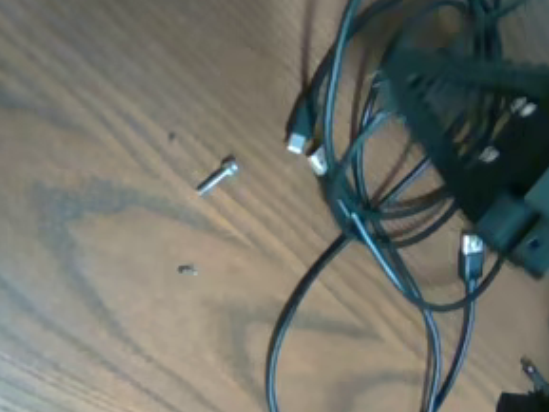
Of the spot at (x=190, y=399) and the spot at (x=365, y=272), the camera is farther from the spot at (x=365, y=272).
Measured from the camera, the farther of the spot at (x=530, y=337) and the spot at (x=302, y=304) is the spot at (x=530, y=337).
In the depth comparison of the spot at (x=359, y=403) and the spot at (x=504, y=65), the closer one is the spot at (x=504, y=65).
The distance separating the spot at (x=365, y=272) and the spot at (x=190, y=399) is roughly 12.4cm.
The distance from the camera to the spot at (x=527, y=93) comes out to 23.9cm.
